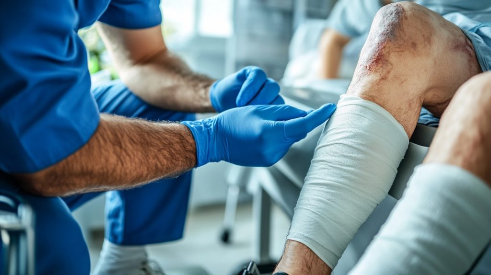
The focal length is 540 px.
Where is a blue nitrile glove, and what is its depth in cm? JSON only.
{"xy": [253, 133], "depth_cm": 73.8}
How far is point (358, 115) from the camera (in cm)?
66.7
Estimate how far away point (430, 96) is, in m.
0.71
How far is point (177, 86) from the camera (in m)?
0.97
